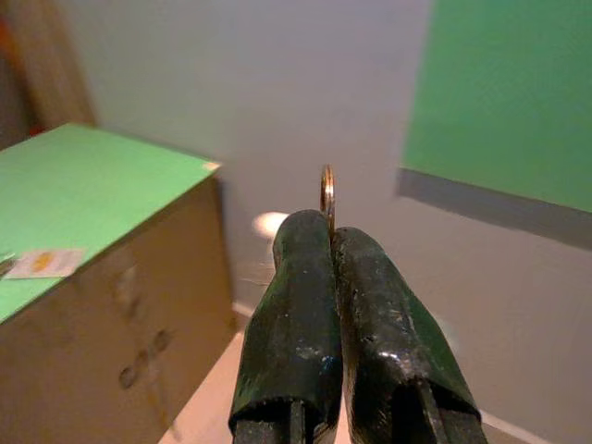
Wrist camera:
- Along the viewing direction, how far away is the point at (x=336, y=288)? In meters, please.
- 0.075m
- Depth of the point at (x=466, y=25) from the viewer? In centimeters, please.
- 39.6cm
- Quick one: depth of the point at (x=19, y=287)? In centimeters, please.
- 44.5cm
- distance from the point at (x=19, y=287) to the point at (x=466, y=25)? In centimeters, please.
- 58.8cm
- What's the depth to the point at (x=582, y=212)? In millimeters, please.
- 437mm
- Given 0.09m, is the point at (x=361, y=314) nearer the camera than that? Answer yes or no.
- yes
